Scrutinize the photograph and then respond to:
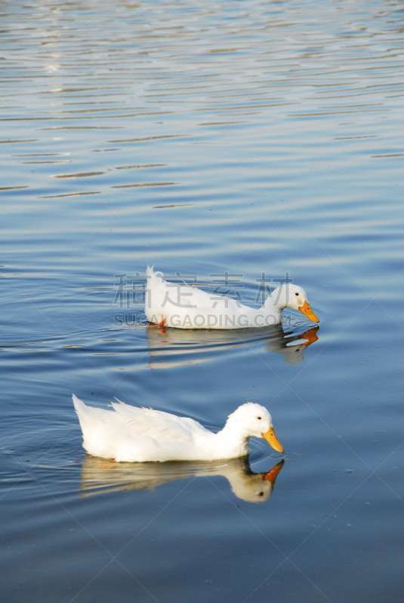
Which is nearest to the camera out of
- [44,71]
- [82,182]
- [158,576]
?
[158,576]

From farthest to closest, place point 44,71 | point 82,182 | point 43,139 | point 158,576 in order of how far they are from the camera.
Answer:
point 44,71, point 43,139, point 82,182, point 158,576

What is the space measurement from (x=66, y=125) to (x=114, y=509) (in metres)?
14.8

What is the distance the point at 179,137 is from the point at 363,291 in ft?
27.8

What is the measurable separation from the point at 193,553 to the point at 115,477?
114 centimetres

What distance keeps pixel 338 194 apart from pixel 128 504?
9535 mm

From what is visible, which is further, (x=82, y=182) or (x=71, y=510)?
(x=82, y=182)

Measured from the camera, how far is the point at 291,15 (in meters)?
37.1

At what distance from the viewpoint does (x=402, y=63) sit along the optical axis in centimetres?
2444

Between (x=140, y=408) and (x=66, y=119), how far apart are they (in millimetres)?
14289

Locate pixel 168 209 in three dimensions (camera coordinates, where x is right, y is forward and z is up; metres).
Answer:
(-0.59, 13.66, 1.61)

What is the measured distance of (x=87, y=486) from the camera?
5.90m

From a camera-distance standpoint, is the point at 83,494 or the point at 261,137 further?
the point at 261,137

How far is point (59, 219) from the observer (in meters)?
13.2

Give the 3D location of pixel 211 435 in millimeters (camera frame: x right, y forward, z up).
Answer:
(73, 6324, -1076)

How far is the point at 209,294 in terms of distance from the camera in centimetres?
957

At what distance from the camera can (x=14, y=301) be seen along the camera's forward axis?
1017 centimetres

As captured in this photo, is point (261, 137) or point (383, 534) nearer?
point (383, 534)

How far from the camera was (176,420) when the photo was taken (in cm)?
643

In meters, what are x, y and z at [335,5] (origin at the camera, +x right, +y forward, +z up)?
(6.91, 40.72, 15.33)

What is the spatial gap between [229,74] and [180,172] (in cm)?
929

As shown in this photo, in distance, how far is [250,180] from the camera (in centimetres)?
1495

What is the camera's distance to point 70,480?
19.6ft
